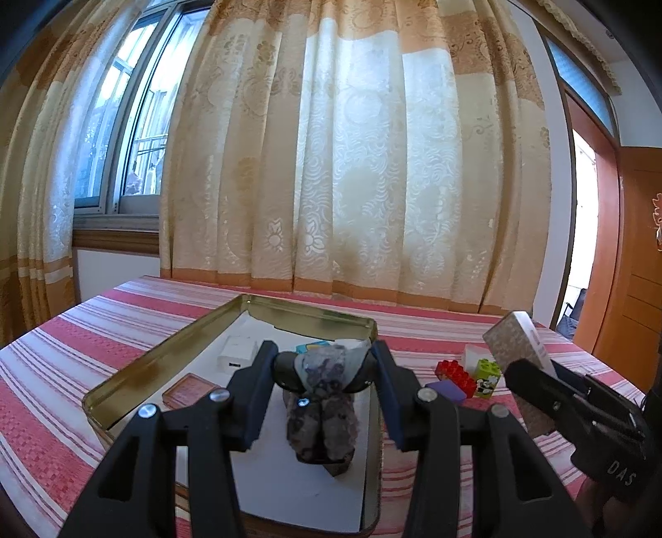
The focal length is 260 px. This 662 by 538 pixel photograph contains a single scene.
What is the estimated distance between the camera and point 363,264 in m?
0.563

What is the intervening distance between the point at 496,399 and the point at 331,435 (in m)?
0.285

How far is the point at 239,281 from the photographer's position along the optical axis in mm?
560

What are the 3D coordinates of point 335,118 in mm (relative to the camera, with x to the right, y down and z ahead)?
(27, -381, 498)

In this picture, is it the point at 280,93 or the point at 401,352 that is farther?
the point at 280,93

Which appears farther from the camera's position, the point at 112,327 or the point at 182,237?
the point at 182,237

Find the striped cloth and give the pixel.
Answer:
(62, 372)

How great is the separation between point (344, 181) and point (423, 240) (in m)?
0.227

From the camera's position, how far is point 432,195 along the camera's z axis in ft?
1.712

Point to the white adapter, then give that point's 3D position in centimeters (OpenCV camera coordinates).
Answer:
[238,351], at (-9.2, 7.4, 25.5)

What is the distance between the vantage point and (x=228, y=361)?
242mm

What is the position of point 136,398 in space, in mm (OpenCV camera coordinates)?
(-159, 98, 154)

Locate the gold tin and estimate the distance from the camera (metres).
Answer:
[173, 351], 0.210 metres

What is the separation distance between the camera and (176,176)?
1.558ft

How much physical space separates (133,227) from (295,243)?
0.511 metres

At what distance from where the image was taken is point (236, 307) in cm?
34.3

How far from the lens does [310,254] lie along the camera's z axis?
543 millimetres

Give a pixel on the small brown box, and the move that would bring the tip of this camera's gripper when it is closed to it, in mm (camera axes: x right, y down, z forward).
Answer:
(188, 389), offset (-117, 57, 53)

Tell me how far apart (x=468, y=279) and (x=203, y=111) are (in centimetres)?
76.6

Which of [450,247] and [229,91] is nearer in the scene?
[229,91]

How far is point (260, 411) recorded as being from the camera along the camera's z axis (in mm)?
81
